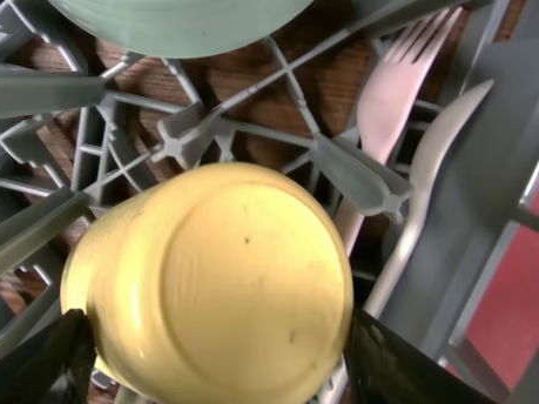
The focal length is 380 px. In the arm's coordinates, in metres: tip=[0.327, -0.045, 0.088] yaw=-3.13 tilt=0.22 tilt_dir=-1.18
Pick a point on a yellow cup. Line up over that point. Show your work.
Yellow cup: at (208, 281)
Where the gripper would land: (217, 328)
Offset right in the image ≈ -0.001 m
Offset up in the image ≈ 0.018 m
Image right, in the arm's axes = (cos(yaw), sin(yaw)) = (cos(-3.13), sin(-3.13)) = (-1.000, -0.012)
Image up, in the arm's axes = (-sin(yaw), cos(yaw)) = (0.012, -1.000)
Move = offset right × image right + offset up × image up = -0.001 × (-1.000, -0.012) + 0.018 × (0.012, -1.000) = (0.001, -0.018) m
Target = tip + move = (0.327, -0.045) + (0.001, -0.018) = (0.328, -0.063) m
Length of the move = √(0.001² + (-0.018)²) = 0.018 m
Lined up already (within 0.02 m)? 0.018 < 0.02, so yes
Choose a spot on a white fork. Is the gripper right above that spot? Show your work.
White fork: at (392, 86)
Where the gripper would land: (217, 328)
Offset right in the image ≈ 0.060 m
Offset up in the image ≈ 0.060 m
Image right, in the arm's axes = (cos(yaw), sin(yaw)) = (cos(-3.13), sin(-3.13)) = (-1.000, -0.012)
Image up, in the arm's axes = (-sin(yaw), cos(yaw)) = (0.012, -1.000)
Move = offset right × image right + offset up × image up = 0.060 × (-1.000, -0.012) + 0.060 × (0.012, -1.000) = (-0.059, -0.061) m
Target = tip + move = (0.327, -0.045) + (-0.059, -0.061) = (0.268, -0.106) m
Length of the move = √((-0.059)² + (-0.061)²) = 0.085 m
Lined up (within 0.02 m)? 0.085 ≥ 0.02, so no
